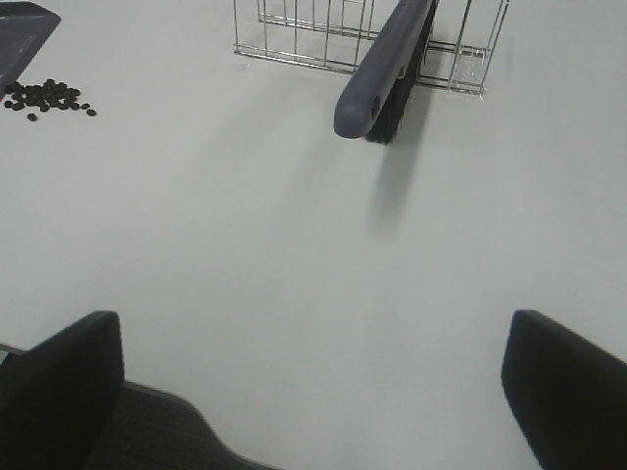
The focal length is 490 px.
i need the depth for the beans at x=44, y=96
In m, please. I'd estimate 0.53 metres.
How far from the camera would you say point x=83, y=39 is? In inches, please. It's 23 inches away.
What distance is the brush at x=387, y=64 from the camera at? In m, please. That's 0.38 metres.
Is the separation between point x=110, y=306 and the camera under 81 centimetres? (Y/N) Y.
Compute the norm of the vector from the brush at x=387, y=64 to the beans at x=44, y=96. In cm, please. They're about 37 centimetres apart.
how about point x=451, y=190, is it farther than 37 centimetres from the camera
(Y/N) Y.
